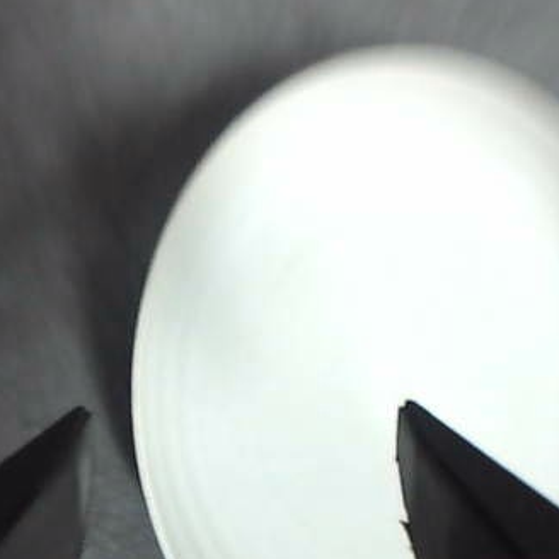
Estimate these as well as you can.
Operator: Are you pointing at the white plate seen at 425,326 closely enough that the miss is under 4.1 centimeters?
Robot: No
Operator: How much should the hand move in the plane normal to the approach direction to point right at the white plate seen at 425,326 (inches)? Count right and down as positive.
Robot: 2.4, 2.0
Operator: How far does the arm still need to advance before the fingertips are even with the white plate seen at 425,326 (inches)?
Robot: 5.3
